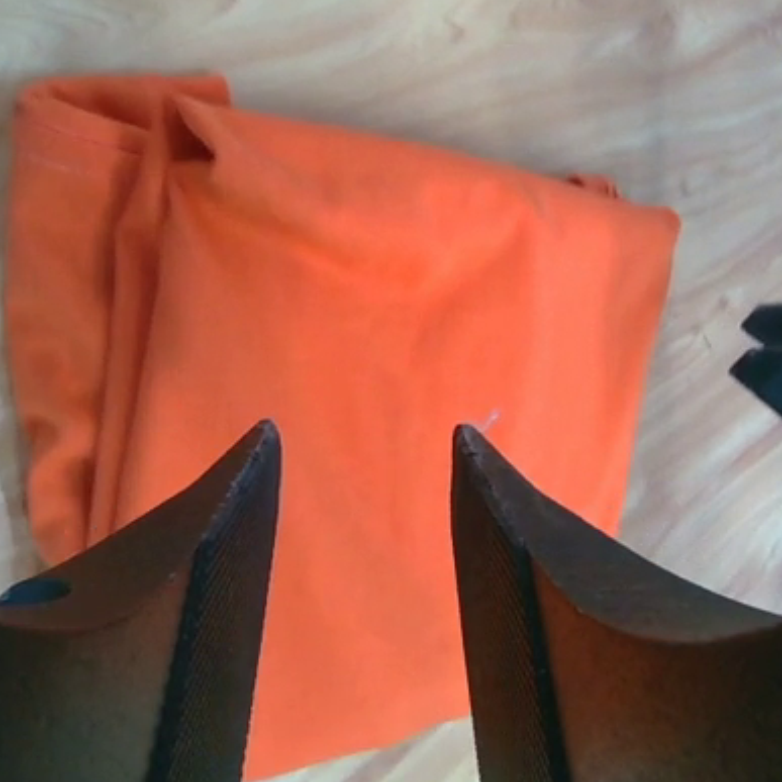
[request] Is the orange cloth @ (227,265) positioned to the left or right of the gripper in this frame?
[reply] left
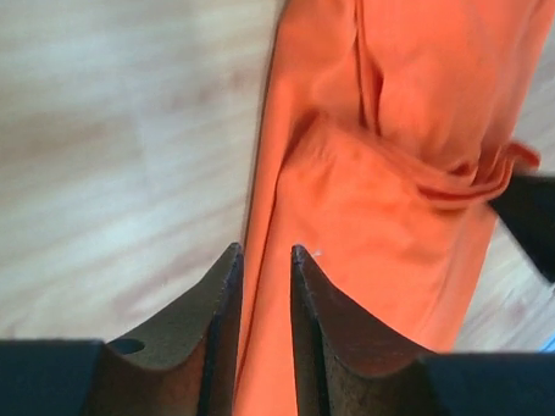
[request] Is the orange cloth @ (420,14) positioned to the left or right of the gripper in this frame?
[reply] right
